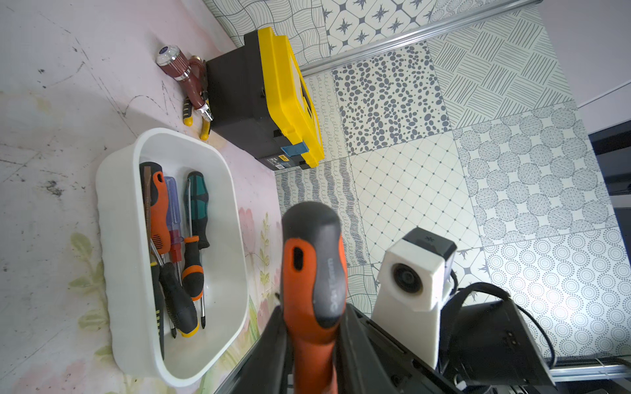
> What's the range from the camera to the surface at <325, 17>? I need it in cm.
around 66.0 cm
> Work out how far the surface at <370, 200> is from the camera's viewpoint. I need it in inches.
around 30.3 in
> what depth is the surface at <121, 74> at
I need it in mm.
around 275 mm
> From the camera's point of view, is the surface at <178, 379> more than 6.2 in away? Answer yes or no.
yes
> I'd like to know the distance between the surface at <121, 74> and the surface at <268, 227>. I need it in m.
around 0.445 m
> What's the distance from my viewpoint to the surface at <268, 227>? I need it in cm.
around 63.7 cm
